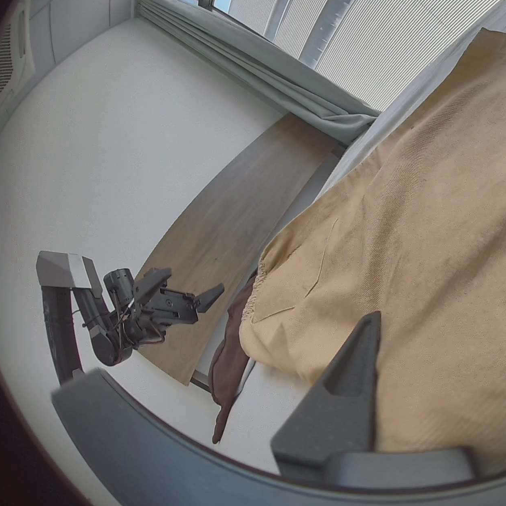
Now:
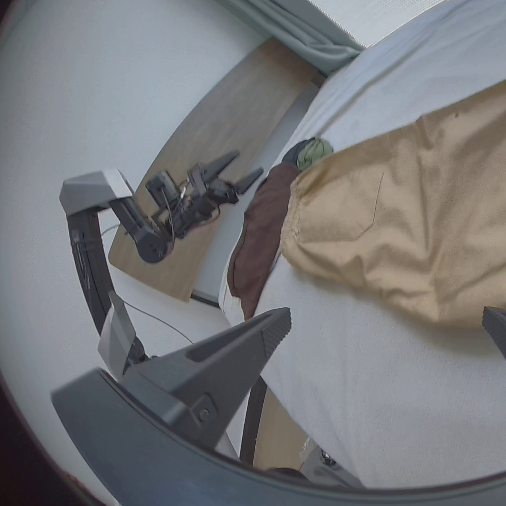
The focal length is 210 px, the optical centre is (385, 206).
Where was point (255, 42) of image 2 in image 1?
[273, 118]
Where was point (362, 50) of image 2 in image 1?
[378, 114]
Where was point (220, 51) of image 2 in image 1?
[237, 128]
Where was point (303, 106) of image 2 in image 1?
[322, 180]
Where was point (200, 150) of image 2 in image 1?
[209, 229]
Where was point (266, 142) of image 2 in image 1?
[281, 220]
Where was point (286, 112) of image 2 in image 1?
[304, 188]
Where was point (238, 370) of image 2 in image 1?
on the gripper
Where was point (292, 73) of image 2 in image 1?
[310, 147]
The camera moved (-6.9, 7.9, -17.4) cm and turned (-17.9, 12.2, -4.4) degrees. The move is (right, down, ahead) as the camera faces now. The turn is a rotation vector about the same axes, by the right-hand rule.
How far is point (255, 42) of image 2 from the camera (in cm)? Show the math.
In image 1: (273, 118)
Lens distortion: too large to triangulate
Depth ≈ 94.3 cm
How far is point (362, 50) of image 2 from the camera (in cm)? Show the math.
In image 1: (378, 114)
Lens distortion: too large to triangulate
Depth ≈ 107.3 cm
